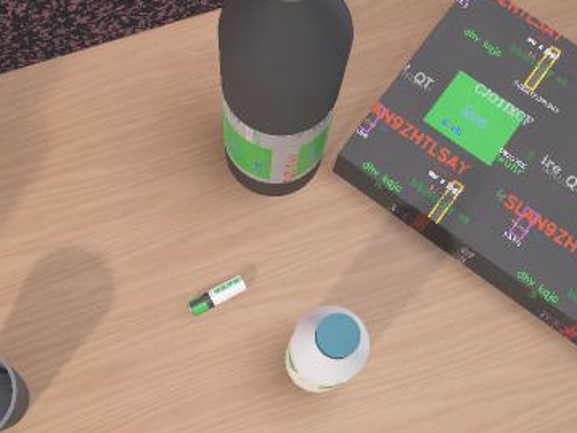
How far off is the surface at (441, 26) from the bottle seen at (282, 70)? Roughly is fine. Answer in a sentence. Between the bottle seen at (282, 70) and the surface at (441, 26), the distance is 283 millimeters.
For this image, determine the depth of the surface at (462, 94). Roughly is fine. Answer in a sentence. The estimated depth of the surface at (462, 94) from the camera is 746 millimeters.
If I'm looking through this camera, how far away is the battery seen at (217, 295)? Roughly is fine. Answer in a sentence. The distance between the lens and the battery seen at (217, 295) is 726 millimeters.
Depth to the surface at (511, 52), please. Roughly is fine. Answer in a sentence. The estimated depth of the surface at (511, 52) from the camera is 759 millimeters.
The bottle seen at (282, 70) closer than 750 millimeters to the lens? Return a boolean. True
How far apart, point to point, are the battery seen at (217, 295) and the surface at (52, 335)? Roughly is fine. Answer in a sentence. The distance of the battery seen at (217, 295) from the surface at (52, 335) is about 146 millimeters.
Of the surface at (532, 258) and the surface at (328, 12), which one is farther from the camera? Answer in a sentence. Between the surface at (328, 12) and the surface at (532, 258), the more distant from the lens is the surface at (532, 258).
